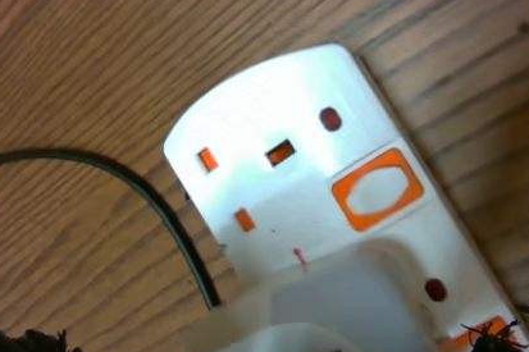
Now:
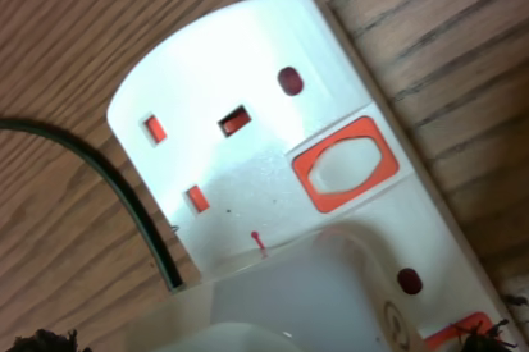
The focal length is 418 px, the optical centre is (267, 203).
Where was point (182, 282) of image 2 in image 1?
[218, 296]
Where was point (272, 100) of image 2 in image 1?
[314, 135]
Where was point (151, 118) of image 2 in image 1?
[204, 150]
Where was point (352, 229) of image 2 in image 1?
[386, 245]
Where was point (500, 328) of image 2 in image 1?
[511, 328]
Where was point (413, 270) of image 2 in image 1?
[438, 280]
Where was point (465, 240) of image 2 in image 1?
[481, 255]
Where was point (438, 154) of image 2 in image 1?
[455, 180]
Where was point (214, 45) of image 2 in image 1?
[264, 89]
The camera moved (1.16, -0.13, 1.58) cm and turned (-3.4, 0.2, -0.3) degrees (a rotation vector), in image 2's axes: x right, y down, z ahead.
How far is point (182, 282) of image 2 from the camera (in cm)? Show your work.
In image 1: (218, 296)
Lens distortion: small
With the camera's turn undone = (218, 296) rotated by (3.4, -0.2, 0.3) degrees = (217, 270)
Parallax in x = 217 - 182 = 35 px
Pixels from centre = 217 - 267 = -50 px
Depth = (focal length × move right - pixels from centre × move ahead) / parallax = (418 × 1.16 - (-50) × 1.58) / 35 = (484.88 - (-79)) / 35 = 563.88 / 35 = 16.1 cm
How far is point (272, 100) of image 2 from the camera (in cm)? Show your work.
In image 1: (314, 135)
Lens distortion: small
With the camera's turn undone = (314, 135) rotated by (3.4, -0.2, 0.3) degrees = (313, 110)
Parallax in x = 313 - 272 = 41 px
Pixels from centre = 313 - 267 = 46 px
Depth = (focal length × move right - pixels from centre × move ahead) / parallax = (418 × 1.16 - 46 × 1.58) / 41 = (484.88 - 72.68) / 41 = 412.2 / 41 = 10.1 cm
